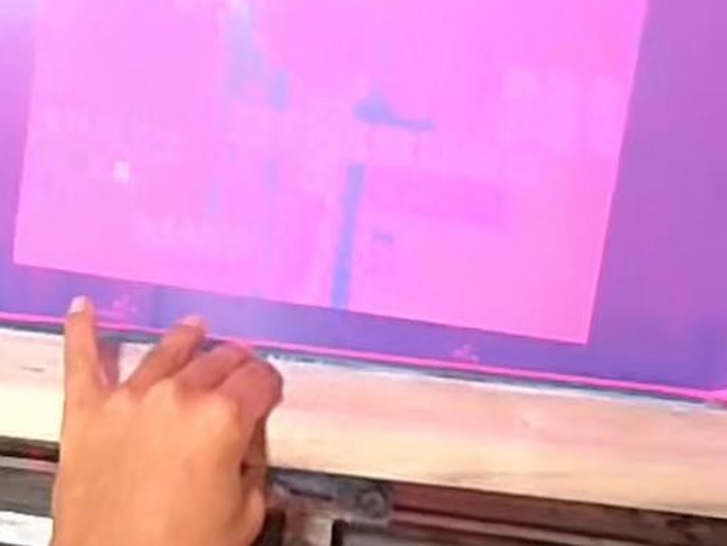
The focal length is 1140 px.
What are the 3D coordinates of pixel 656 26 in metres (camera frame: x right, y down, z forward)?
(0.153, -0.129, 0.606)

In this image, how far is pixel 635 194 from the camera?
0.62 meters

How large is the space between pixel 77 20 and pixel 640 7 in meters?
0.30

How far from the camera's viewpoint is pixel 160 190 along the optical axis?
610 millimetres

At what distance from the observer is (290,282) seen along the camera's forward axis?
61.9 centimetres

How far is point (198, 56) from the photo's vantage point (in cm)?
60.0

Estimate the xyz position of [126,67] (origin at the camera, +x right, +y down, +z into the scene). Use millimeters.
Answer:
(-126, -109, 599)

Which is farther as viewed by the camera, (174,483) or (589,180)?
(589,180)

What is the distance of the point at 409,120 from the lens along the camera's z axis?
0.61 meters

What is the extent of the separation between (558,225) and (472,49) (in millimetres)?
105

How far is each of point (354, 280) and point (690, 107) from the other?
7.86 inches

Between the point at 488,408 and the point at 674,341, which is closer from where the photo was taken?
the point at 488,408

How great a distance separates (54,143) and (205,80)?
0.288ft

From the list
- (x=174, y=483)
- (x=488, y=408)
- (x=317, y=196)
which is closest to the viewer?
(x=174, y=483)

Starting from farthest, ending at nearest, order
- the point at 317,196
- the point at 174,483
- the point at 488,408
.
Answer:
the point at 317,196 > the point at 488,408 > the point at 174,483

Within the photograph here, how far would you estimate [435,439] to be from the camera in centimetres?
51.3

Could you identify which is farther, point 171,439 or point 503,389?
point 503,389

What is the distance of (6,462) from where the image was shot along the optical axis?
610 millimetres

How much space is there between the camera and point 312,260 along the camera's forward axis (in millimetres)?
617

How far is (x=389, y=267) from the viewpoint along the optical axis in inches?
24.43

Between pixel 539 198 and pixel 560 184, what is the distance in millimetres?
13

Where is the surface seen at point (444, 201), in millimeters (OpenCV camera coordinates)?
(43, -38, 617)

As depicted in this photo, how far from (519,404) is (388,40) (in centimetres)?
20.1
